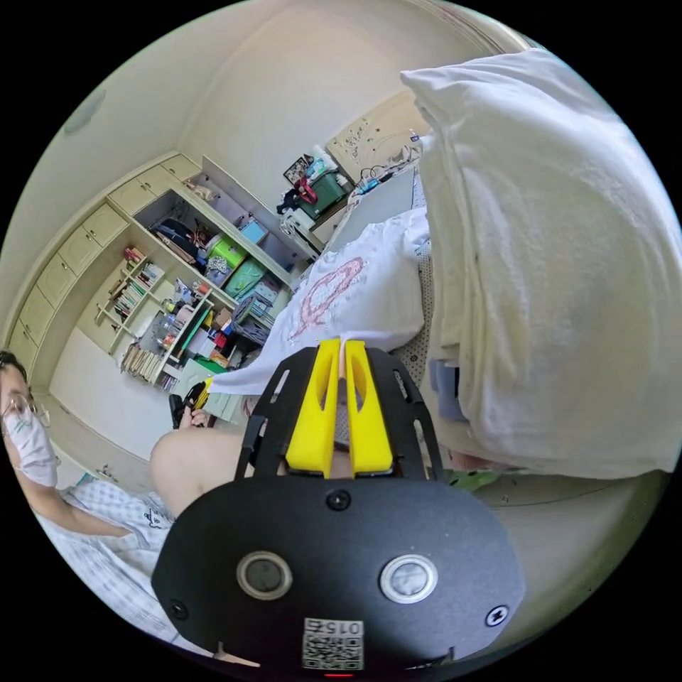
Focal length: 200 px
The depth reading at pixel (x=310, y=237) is 3.44 m.
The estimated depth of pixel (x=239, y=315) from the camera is 2.92 m.
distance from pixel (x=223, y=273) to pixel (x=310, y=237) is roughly 1.88 m
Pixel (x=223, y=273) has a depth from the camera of 3.46 m.
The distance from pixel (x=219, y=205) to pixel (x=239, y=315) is 3.40 m.
